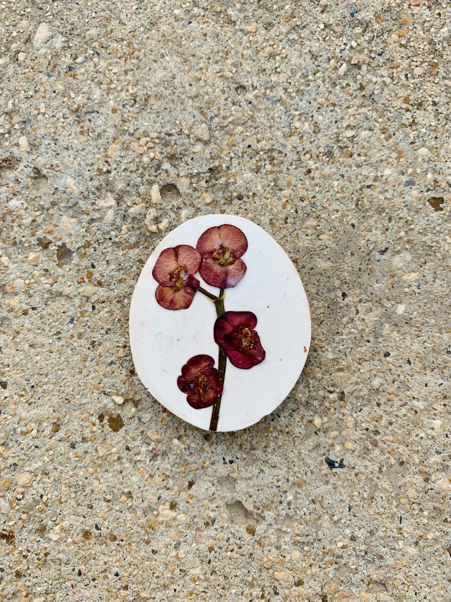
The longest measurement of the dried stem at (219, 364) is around 4 centimetres.
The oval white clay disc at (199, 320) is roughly 6 centimetres across.
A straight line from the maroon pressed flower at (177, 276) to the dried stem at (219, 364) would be 3 centimetres long.
